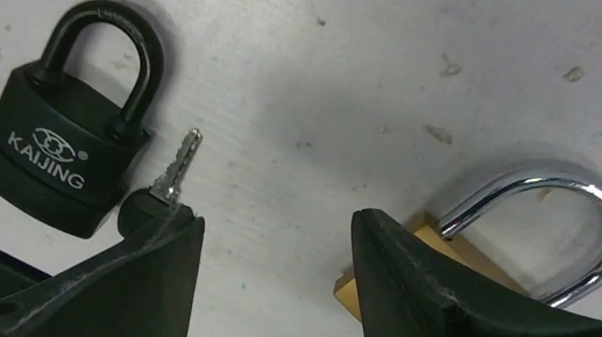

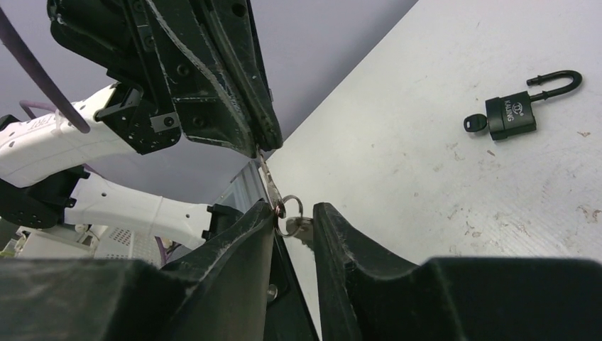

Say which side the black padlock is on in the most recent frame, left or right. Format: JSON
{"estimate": "right"}
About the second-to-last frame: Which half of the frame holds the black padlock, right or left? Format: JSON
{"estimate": "left"}
